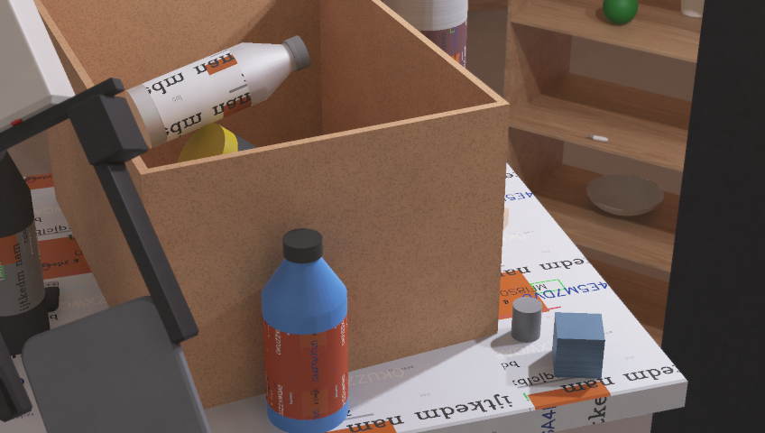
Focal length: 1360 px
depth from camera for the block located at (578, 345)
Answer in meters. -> About 1.12 m
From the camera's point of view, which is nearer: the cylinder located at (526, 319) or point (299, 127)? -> The cylinder located at (526, 319)
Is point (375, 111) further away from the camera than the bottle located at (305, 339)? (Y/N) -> Y
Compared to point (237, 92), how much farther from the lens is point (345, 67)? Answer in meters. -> About 0.20 m
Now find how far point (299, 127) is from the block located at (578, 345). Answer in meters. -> About 0.48 m
